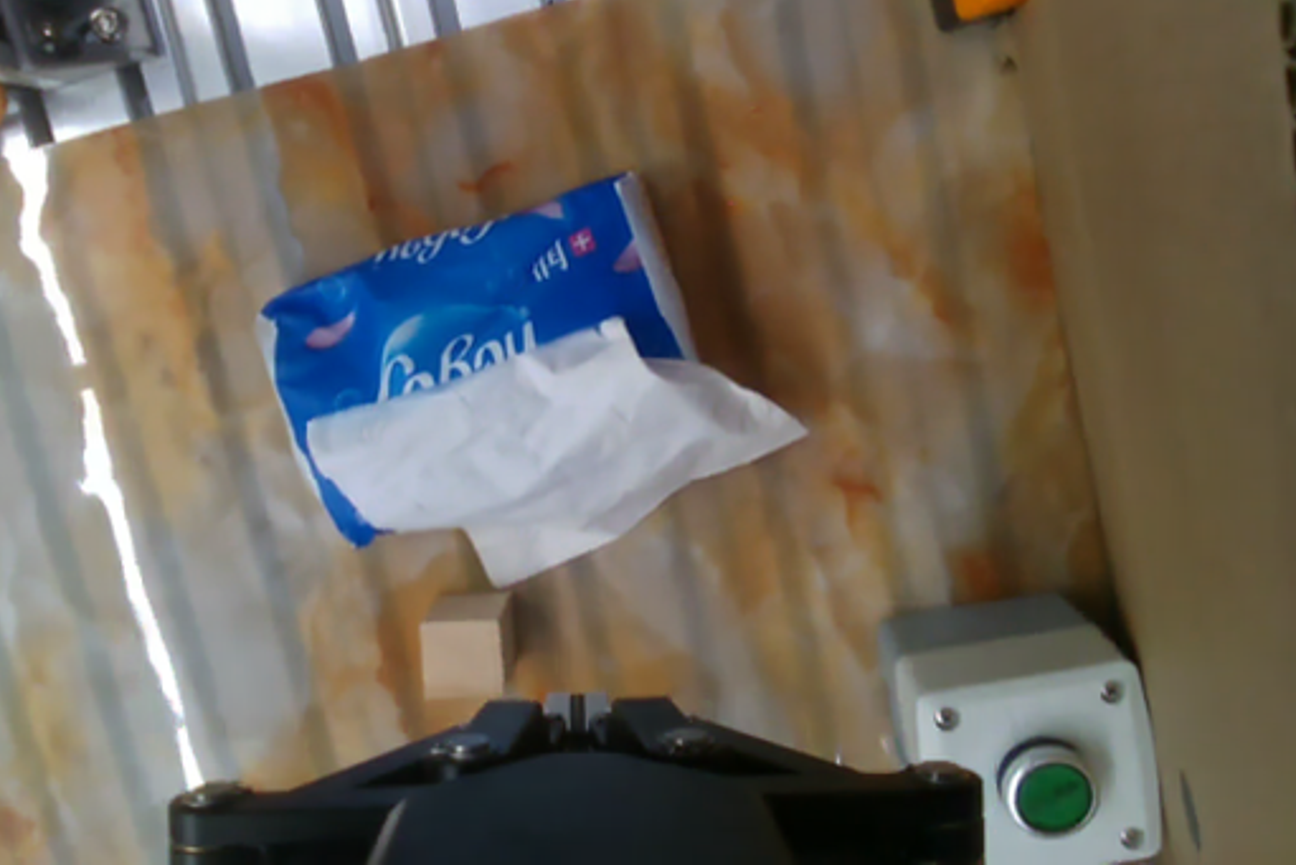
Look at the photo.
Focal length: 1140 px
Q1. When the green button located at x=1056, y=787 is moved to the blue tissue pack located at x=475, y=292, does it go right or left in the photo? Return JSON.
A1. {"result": "left"}

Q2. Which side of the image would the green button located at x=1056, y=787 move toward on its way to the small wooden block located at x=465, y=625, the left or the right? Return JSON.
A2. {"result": "left"}

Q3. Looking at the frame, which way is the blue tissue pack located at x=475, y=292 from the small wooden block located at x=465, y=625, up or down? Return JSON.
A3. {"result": "up"}

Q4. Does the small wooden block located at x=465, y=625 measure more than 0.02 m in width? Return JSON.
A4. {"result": true}

